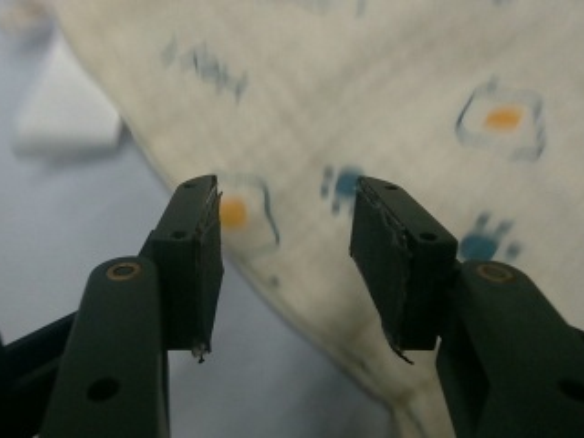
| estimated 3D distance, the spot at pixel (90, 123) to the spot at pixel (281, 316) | 9.6cm |
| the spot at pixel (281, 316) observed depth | 12.5cm |
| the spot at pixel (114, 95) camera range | 13.9cm |
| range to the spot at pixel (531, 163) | 13.5cm |
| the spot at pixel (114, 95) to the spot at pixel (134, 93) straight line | 0.7cm |
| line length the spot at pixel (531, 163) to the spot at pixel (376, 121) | 5.2cm |
